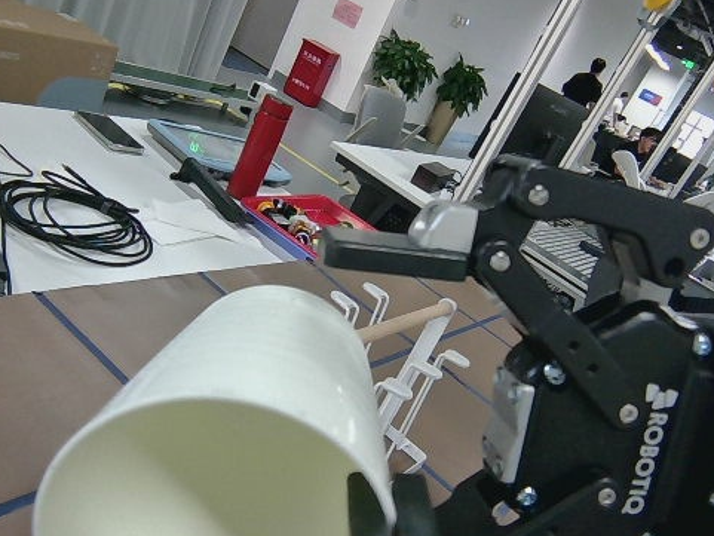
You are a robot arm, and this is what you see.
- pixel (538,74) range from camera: 1327 mm
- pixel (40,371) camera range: 614 mm
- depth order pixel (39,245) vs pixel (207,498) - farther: Pixel (39,245)
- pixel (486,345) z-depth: 1150 mm
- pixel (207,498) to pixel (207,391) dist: 58 mm
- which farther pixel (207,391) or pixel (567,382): Pixel (567,382)
